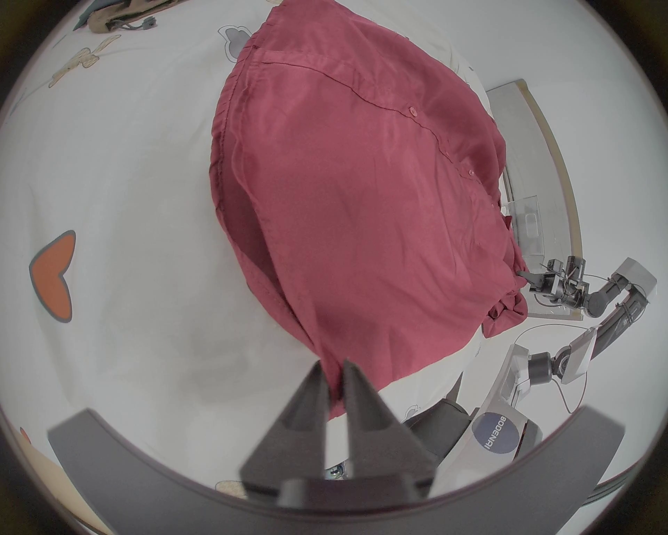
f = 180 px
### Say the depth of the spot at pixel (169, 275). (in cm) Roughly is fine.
6 cm

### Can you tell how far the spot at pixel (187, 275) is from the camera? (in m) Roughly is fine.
0.07 m

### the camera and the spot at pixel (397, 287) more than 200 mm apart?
no

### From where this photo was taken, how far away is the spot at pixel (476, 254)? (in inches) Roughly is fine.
9 in

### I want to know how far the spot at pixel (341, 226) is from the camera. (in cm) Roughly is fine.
11 cm

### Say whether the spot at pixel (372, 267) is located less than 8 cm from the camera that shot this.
no

